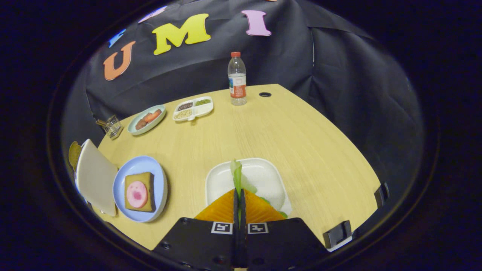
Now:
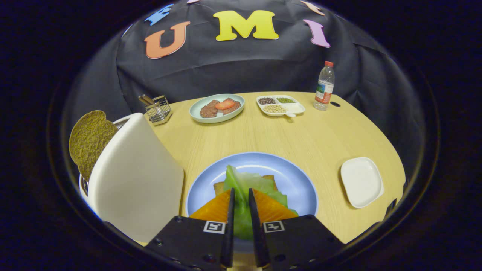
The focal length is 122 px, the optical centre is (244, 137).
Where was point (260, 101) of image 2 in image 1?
[178, 108]
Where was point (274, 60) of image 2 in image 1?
[205, 61]
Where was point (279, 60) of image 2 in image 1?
[211, 60]
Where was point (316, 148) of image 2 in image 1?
[200, 149]
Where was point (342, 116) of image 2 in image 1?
[264, 107]
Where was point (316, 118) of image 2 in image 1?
[224, 116]
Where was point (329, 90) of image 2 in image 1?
[239, 83]
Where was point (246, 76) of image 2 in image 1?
[180, 82]
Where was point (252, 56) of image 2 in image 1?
[184, 63]
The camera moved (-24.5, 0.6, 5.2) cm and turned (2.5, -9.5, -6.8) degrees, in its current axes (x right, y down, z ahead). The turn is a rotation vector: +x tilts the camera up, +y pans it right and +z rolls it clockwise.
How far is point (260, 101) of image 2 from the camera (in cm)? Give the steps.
Same point in image 1: (178, 108)
Lens distortion: too large to triangulate
Depth by eye ≈ 44.4 cm
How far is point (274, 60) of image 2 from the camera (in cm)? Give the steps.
Same point in image 1: (205, 61)
Lens distortion: too large to triangulate
Depth by eye ≈ 54.3 cm
